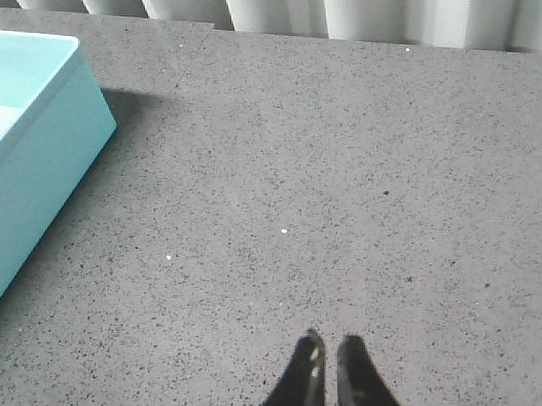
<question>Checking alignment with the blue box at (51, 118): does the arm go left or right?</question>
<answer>From what I can see, left.</answer>
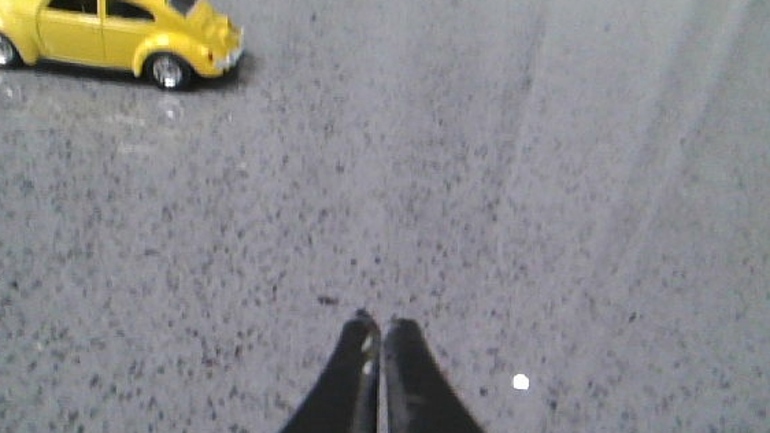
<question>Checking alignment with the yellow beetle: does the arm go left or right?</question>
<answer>From what I can see, left.</answer>
